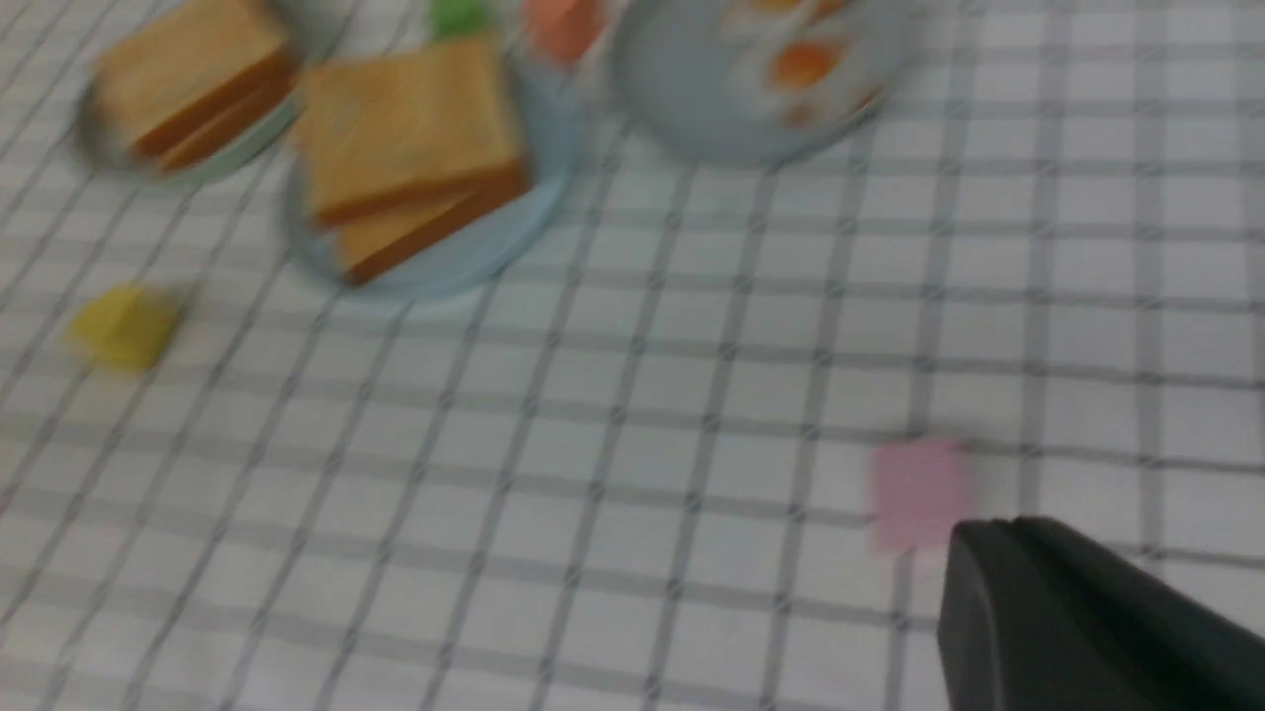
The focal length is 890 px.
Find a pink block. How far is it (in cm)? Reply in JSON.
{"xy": [916, 492], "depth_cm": 36.7}
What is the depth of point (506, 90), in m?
0.577
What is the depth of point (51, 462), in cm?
50.6
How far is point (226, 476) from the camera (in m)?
0.476
